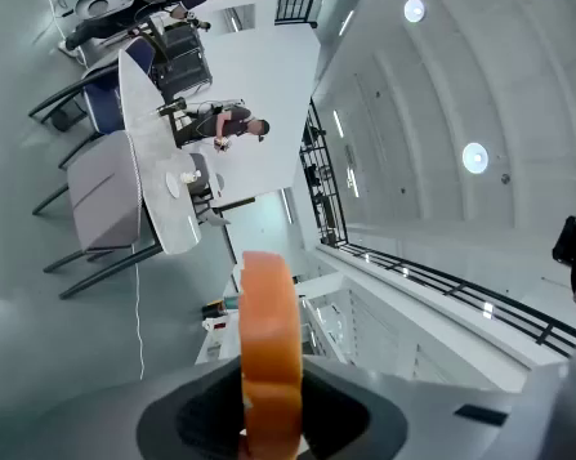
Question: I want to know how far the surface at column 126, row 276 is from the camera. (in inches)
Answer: 50.2 inches.

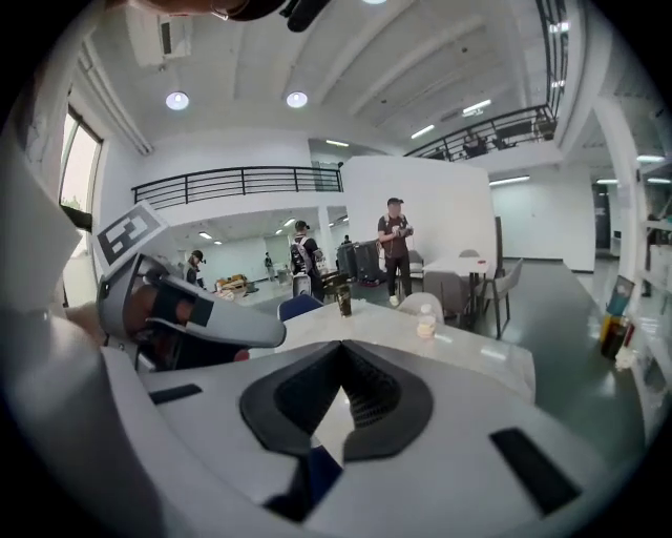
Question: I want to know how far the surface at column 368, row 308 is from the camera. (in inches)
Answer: 39.4 inches.

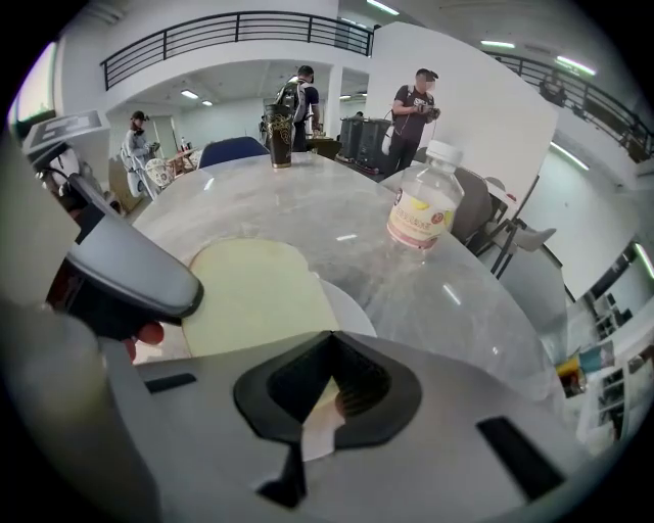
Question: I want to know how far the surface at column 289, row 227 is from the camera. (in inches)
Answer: 9.1 inches.

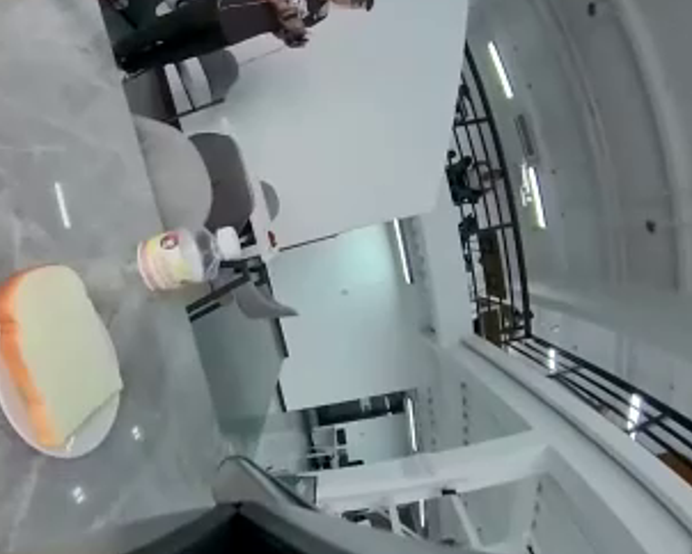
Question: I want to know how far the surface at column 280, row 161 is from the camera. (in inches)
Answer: 112.2 inches.

